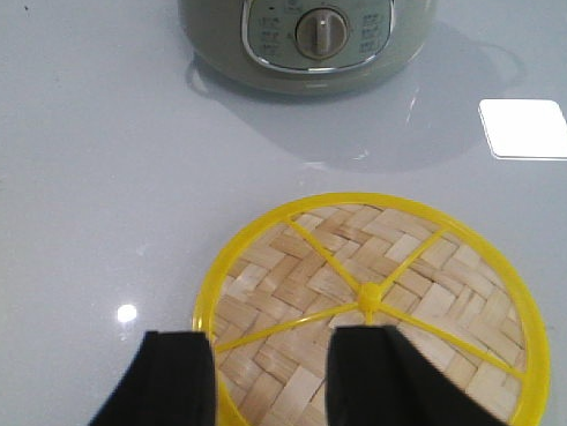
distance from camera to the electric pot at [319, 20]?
Approximately 17.2 inches.

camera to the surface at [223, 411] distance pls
It's roughly 12.5 inches from the lens.

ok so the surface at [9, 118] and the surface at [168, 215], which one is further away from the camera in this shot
the surface at [9, 118]

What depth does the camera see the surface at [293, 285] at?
14.2 inches from the camera.

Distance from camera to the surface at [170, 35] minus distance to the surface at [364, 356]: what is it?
19.4 inches behind.

